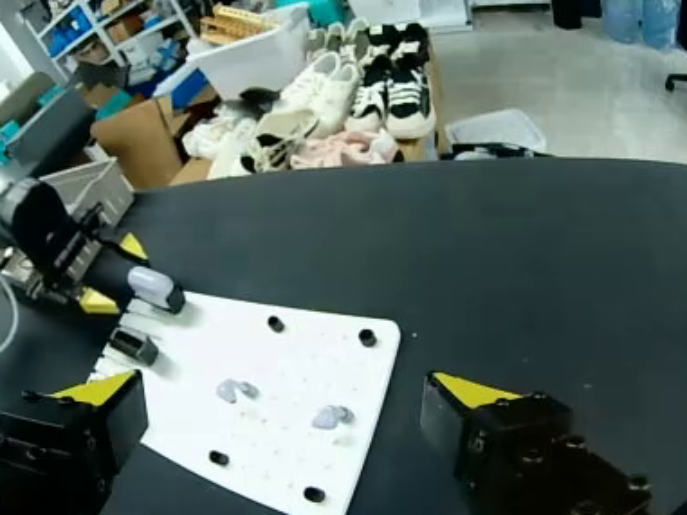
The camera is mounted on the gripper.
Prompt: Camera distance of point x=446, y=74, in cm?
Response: 199.3 cm

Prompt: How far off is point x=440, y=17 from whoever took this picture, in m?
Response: 1.146 m

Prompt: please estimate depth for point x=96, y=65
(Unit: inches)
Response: 129.4 in

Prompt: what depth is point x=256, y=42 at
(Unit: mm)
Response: 1028 mm

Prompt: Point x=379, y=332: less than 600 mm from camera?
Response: yes

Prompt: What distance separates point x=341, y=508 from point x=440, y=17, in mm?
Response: 1434 mm

